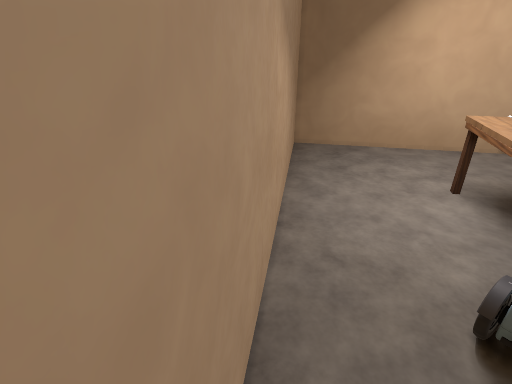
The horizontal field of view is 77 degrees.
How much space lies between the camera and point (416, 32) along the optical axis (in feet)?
12.713

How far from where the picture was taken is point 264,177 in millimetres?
1665

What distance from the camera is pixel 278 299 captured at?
6.403 ft

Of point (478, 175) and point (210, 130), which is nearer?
point (210, 130)

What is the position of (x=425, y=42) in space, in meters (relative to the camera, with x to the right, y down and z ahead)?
(2.066, -1.822, 3.905)

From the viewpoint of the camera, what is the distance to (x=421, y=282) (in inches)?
82.21

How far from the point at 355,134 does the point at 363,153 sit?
1.221ft

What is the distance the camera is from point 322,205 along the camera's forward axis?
3013 millimetres

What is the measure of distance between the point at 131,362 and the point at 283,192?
2870 millimetres

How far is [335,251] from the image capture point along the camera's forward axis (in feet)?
7.811

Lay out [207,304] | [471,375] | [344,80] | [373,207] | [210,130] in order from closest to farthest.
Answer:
[210,130] → [207,304] → [471,375] → [373,207] → [344,80]

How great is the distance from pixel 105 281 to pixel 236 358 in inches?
41.34

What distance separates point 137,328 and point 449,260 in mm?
2432

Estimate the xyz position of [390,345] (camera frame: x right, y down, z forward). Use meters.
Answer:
(0.700, 0.799, 1.667)

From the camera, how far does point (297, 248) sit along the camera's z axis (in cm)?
241.2

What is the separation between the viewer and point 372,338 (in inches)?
67.12

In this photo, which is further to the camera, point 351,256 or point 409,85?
point 409,85

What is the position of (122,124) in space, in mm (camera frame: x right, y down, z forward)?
(-152, -77, 365)

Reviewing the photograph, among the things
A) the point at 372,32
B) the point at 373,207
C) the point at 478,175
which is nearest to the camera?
the point at 373,207

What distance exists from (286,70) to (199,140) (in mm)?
2076

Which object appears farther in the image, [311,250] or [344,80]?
[344,80]

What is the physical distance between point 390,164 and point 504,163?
1440 mm

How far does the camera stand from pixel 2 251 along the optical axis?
23.0cm
